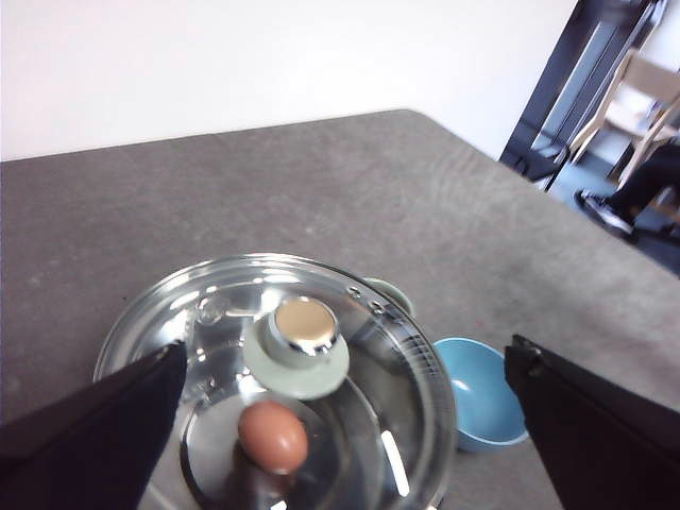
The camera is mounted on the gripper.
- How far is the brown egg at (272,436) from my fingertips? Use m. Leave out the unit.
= 0.255
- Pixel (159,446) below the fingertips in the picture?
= yes
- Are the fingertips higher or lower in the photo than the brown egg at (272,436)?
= higher
